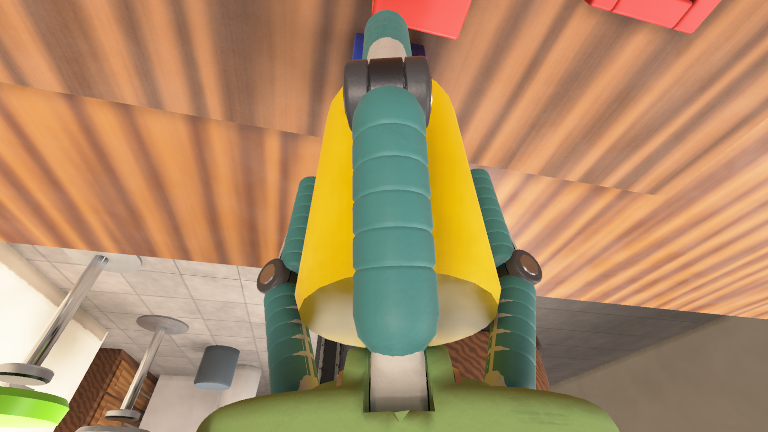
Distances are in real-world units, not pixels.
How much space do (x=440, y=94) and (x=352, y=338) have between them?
107 mm

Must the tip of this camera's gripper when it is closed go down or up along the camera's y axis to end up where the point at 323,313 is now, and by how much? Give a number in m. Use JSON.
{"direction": "down", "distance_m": 0.054}

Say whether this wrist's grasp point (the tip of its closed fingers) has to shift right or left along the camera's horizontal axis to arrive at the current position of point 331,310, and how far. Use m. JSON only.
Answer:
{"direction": "left", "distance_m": 0.019}

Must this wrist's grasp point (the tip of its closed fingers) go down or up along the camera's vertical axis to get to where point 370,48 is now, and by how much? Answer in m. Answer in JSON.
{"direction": "up", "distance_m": 0.018}

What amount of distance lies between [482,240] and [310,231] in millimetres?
54

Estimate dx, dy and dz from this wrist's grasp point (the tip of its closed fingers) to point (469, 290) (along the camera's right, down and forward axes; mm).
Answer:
(20, 45, -44)

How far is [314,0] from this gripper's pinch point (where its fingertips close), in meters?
0.148

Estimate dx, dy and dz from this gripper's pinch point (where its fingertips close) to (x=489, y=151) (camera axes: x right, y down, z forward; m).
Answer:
(0.097, -0.037, 0.172)

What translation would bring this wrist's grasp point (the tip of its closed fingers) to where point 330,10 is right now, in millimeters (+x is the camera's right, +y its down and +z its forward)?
(-39, -112, 82)

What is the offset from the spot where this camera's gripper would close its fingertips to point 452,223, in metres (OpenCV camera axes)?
(0.016, 0.026, -0.041)

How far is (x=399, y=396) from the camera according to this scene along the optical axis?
4.4cm

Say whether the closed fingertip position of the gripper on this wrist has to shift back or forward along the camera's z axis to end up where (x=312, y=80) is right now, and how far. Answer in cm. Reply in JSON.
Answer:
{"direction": "forward", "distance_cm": 11.8}

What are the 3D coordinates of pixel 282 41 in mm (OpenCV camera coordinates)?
(-72, -124, 227)

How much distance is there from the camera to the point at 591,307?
2463 mm

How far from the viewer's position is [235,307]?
2.403 metres

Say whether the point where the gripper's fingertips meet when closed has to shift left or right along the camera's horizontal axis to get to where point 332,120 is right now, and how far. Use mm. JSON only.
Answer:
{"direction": "left", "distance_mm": 25}

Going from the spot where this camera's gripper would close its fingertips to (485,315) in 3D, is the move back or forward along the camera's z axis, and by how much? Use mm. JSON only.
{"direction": "back", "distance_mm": 30}

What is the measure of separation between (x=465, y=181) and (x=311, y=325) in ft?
0.233

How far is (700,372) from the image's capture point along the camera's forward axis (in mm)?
2711

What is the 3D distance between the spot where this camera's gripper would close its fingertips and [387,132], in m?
0.079
